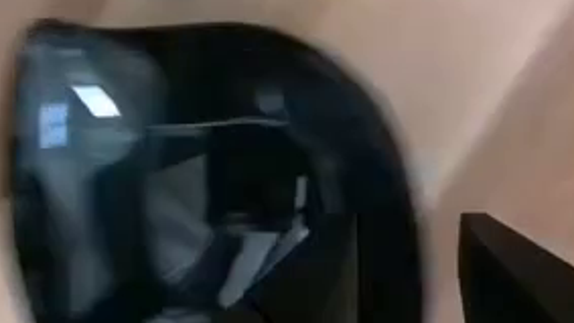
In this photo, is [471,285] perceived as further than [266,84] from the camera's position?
No

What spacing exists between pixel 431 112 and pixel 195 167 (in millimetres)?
53

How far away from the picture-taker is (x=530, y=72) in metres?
0.140

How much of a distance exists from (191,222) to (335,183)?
0.030 metres

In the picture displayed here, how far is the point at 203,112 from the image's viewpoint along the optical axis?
0.130 meters

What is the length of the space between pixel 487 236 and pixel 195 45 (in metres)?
0.069

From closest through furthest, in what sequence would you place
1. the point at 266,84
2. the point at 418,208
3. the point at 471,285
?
the point at 471,285 < the point at 266,84 < the point at 418,208

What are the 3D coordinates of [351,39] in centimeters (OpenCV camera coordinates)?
(1.5, -2.7, 14.6)

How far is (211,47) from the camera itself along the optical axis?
0.426 ft

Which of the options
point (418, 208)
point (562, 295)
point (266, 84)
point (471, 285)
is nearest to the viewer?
point (562, 295)

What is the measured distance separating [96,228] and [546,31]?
103 mm

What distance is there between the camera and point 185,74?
13.0 cm

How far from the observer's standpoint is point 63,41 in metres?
0.133

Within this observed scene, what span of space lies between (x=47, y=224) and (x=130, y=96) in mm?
32

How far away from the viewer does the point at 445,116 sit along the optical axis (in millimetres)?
145

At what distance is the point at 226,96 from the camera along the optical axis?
0.129 meters

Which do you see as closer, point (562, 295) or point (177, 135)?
point (562, 295)

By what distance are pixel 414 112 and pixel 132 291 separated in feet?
0.232

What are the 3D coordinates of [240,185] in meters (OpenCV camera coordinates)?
(-0.009, 0.005, 0.131)

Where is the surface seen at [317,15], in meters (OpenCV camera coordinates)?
(0.007, -0.033, 0.146)

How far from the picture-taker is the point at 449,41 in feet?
0.466

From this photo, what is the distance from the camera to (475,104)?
143 millimetres
